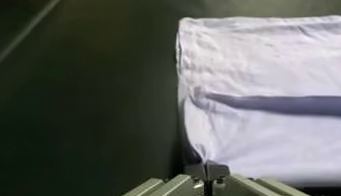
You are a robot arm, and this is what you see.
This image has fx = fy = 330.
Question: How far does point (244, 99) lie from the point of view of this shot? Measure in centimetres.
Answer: Roughly 29.9 cm.

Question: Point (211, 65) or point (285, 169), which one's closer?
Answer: Point (285, 169).

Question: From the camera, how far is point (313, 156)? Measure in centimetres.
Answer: Roughly 26.2 cm.

